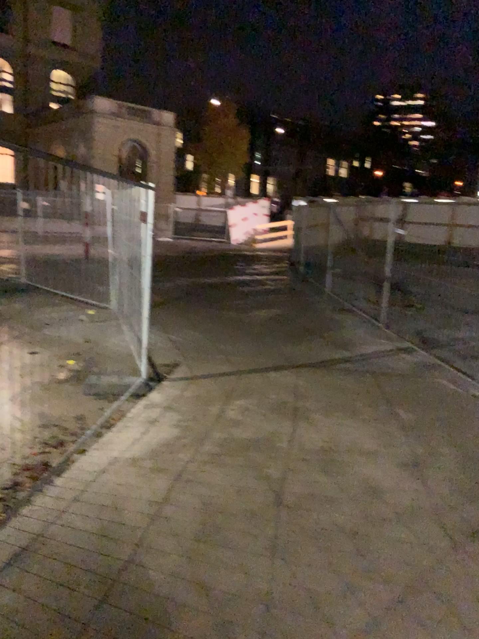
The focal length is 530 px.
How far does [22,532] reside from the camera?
234cm

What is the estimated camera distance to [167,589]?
2047mm

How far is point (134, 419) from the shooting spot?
390 cm

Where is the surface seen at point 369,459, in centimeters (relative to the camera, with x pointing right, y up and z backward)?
(85, -95, -346)

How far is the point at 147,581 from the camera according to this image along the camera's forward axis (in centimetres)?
207

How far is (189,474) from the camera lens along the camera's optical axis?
3.05m

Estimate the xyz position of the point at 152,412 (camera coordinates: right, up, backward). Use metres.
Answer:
(-0.66, -0.76, -4.09)

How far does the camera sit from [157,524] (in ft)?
8.16

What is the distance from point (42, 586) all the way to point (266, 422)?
228 cm

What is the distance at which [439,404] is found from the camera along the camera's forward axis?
15.8 feet

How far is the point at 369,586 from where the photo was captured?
2.18 m

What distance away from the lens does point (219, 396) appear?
4.61 meters

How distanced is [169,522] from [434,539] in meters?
1.27

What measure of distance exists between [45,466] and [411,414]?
292 cm

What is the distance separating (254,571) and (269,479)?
2.85ft

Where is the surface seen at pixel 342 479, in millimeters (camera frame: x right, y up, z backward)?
(608, -982, -3133)
